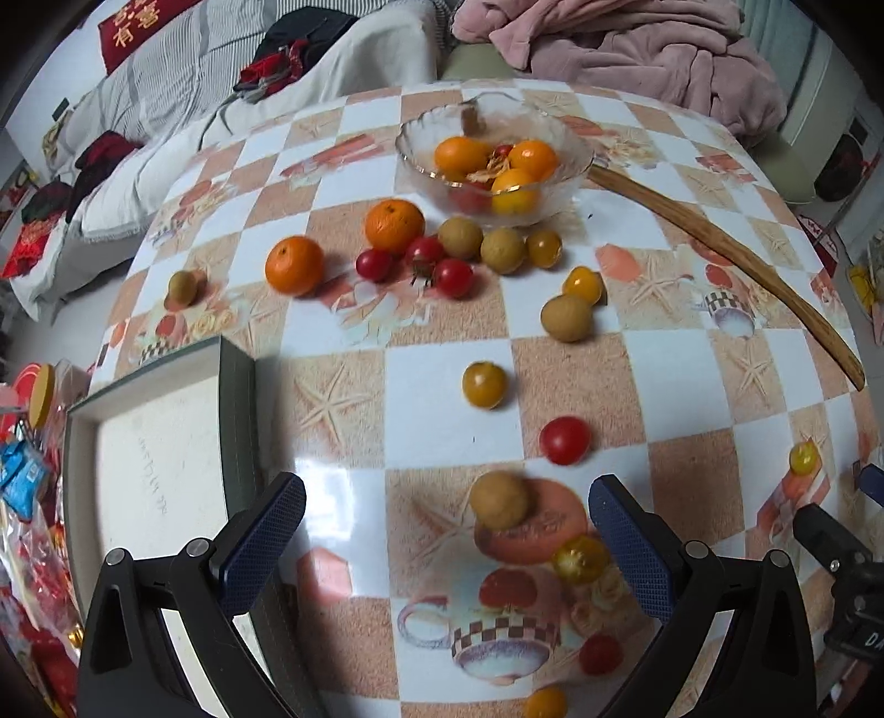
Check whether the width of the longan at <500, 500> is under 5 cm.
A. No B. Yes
B
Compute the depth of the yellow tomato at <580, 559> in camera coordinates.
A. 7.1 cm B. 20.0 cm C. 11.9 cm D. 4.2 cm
C
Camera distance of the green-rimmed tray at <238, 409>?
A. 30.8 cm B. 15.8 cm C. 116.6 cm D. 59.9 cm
B
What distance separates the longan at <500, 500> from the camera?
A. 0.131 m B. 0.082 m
A
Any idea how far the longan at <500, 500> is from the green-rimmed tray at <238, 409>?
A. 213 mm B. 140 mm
B
